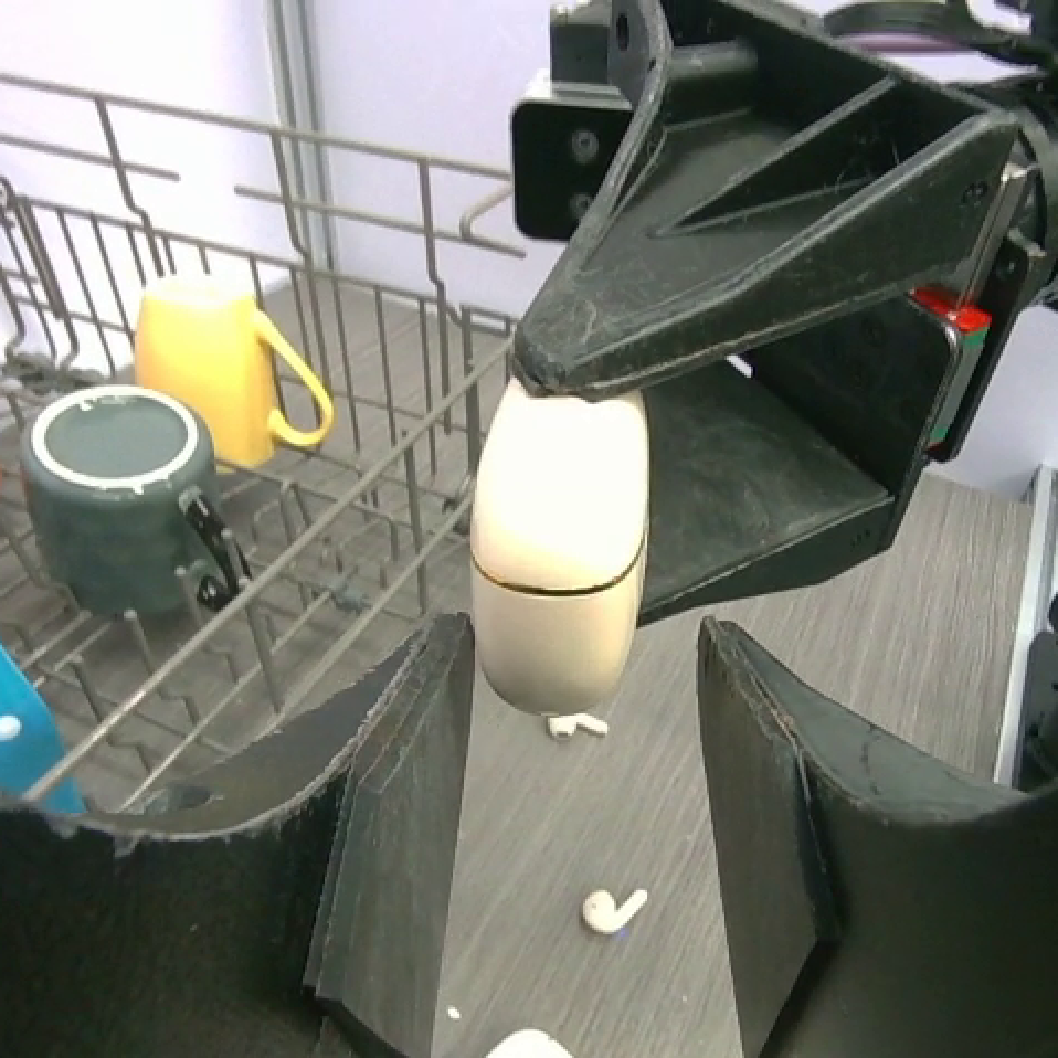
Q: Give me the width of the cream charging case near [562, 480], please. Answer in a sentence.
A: The width across the cream charging case near [562, 480] works out to 0.9 inches.
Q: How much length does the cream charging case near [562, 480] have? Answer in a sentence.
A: Based on the photo, the length of the cream charging case near [562, 480] is estimated at 1.7 inches.
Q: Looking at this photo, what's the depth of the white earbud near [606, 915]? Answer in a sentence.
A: The white earbud near [606, 915] is at a depth of 15.0 inches.
